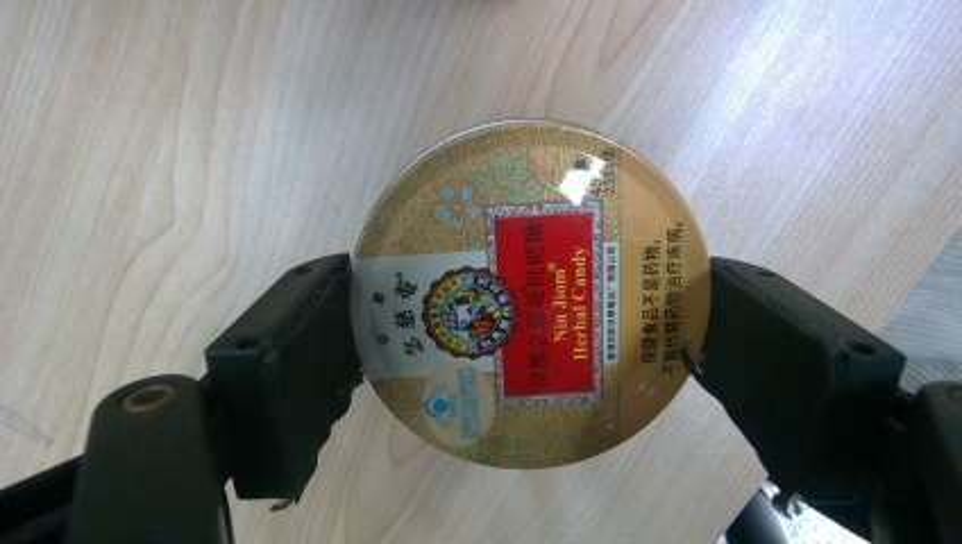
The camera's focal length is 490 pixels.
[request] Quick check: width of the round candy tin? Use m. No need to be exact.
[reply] A gripper closing on the round candy tin needs an opening of about 0.07 m.
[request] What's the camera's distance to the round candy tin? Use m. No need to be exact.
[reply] Looking through the camera, the round candy tin is about 0.09 m away.
